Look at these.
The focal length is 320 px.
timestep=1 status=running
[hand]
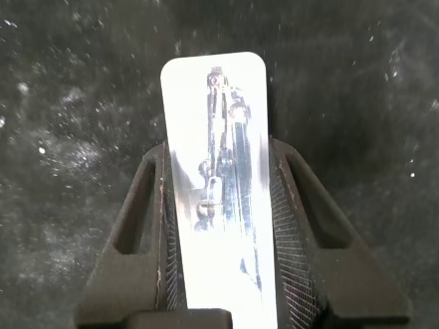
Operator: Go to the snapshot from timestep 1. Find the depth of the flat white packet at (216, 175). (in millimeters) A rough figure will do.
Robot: The flat white packet at (216, 175) is at a depth of 117 mm.
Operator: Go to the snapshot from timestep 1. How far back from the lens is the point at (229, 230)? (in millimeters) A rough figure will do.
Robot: Relative to the camera, the point at (229, 230) sits at a depth of 122 mm.
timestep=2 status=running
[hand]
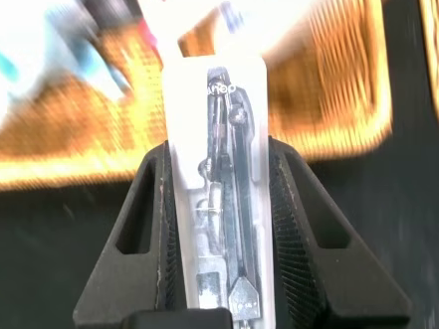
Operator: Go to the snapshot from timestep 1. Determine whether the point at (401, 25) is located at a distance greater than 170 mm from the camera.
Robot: No.
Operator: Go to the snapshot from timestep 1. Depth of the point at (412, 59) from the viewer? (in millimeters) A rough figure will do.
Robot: The estimated depth of the point at (412, 59) from the camera is 131 mm.
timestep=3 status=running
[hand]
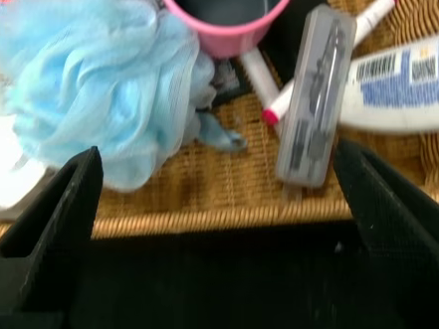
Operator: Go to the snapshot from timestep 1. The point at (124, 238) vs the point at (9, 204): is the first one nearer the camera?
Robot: Yes.
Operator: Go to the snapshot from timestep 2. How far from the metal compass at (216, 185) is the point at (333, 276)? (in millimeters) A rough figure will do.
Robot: The point at (333, 276) and the metal compass at (216, 185) are 53 mm apart.
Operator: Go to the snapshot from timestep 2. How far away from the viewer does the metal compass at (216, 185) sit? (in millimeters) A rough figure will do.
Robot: The metal compass at (216, 185) has a depth from the camera of 115 mm.
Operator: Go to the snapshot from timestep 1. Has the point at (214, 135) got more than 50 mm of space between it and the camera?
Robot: Yes.
